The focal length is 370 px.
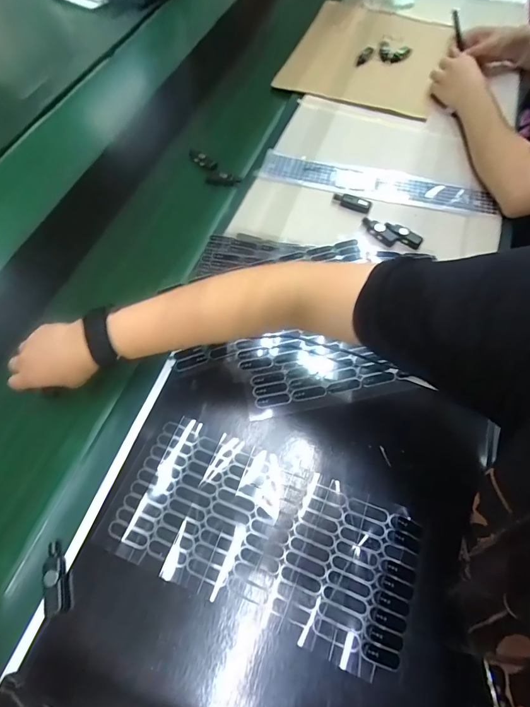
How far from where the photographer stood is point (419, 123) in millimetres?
653

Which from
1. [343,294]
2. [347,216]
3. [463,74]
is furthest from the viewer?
[463,74]

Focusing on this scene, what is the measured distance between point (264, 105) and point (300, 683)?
0.921 m

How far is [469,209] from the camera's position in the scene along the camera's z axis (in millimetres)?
557

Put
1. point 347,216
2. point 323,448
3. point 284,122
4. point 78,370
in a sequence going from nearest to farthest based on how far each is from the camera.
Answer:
point 78,370, point 323,448, point 347,216, point 284,122

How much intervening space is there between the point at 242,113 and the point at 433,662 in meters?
0.991

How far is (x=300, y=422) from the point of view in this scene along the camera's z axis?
1.355ft

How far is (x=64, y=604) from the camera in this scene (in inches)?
12.67

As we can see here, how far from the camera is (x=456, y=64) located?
2.128 ft

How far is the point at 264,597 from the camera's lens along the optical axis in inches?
13.21

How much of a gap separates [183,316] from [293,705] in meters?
0.330

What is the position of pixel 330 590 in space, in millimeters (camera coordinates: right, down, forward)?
(59, 216, 339)

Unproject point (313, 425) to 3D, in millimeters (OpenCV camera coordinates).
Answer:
(54, 80, 412)

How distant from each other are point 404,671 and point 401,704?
0.075 ft

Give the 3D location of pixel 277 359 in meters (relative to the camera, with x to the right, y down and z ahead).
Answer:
(0.015, 0.007, 0.441)

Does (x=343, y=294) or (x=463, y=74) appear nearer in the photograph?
(x=343, y=294)

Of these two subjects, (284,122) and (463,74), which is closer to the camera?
(463,74)

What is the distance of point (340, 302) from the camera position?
11.45 inches

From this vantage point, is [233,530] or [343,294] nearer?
[343,294]

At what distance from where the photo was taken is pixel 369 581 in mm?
338

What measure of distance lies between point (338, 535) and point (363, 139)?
69.9cm

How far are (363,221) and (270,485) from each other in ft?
1.275

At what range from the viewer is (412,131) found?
2.160 feet
